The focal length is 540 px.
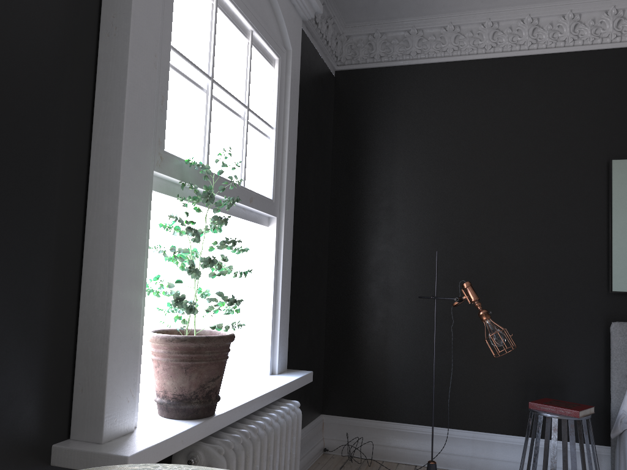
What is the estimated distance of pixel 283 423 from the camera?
2.83m

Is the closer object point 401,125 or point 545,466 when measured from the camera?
point 545,466

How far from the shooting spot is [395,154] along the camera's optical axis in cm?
491

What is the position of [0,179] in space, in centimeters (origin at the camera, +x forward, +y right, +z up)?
(159, -92, 19)

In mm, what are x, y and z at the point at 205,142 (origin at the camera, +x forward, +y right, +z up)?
(2588, -515, 491)

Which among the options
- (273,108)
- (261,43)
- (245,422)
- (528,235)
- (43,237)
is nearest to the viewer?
(43,237)

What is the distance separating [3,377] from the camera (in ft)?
5.29

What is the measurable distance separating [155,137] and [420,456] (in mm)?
3630

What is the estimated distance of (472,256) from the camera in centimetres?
464

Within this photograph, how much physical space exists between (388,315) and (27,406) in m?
3.48

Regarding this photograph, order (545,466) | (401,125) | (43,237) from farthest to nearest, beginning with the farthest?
(401,125)
(545,466)
(43,237)

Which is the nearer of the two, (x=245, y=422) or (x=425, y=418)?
(x=245, y=422)

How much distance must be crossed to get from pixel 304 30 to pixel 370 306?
2384 millimetres

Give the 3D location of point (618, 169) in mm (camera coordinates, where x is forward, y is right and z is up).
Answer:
(4322, 2430, 610)

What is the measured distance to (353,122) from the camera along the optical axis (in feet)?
16.6

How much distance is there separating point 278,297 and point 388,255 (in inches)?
65.9

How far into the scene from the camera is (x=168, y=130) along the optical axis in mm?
2279

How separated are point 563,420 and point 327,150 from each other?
2.91 metres

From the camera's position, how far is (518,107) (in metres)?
4.63

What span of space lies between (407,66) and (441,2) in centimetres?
60

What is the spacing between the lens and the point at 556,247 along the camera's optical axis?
445 cm

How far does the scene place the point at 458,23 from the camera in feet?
15.6
